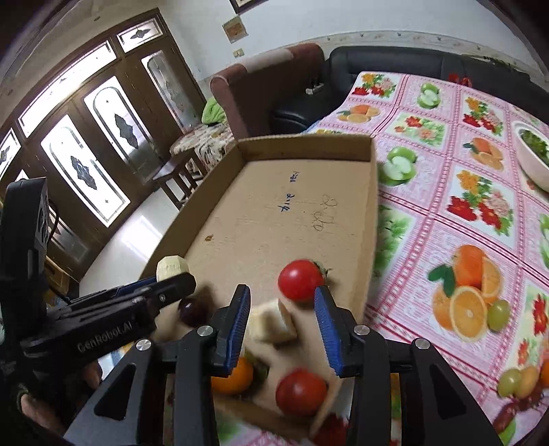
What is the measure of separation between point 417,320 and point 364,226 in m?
0.100

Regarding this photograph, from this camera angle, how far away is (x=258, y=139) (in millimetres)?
290

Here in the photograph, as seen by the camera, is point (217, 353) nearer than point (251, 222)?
Yes

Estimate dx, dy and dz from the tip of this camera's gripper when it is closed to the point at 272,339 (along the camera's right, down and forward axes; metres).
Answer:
(-0.006, 0.034, 0.003)

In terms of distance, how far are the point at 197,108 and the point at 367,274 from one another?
3.402 metres

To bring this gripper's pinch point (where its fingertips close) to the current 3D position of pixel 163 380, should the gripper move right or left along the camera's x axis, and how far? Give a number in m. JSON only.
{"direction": "left", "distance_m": 0.047}

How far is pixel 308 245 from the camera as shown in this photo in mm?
195

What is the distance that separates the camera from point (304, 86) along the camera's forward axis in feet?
4.114

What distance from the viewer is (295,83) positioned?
1.198 meters

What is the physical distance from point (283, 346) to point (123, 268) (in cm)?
232.5

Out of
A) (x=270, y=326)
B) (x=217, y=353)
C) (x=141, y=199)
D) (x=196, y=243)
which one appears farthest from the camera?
(x=141, y=199)

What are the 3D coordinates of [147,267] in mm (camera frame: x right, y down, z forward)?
(-144, 34, 196)

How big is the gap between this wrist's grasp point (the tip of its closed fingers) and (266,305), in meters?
0.021

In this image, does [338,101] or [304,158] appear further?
[338,101]

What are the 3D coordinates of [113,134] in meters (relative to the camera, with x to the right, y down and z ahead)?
(-2.092, -1.273, 1.798)

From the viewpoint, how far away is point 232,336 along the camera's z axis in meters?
0.076

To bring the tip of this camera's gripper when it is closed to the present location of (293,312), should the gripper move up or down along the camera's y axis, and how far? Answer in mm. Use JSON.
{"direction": "down", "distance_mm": 24}

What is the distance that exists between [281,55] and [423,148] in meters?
1.359

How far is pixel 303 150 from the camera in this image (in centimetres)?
27.6

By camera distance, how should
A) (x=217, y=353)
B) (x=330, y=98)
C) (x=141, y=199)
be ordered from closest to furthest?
(x=217, y=353), (x=330, y=98), (x=141, y=199)

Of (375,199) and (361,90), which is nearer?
(375,199)

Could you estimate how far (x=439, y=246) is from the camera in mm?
155

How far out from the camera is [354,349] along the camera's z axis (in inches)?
2.73

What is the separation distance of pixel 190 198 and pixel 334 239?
178mm

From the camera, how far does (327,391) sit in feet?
0.340

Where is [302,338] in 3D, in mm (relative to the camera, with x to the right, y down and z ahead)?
(17, 77, 146)

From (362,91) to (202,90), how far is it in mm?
3142
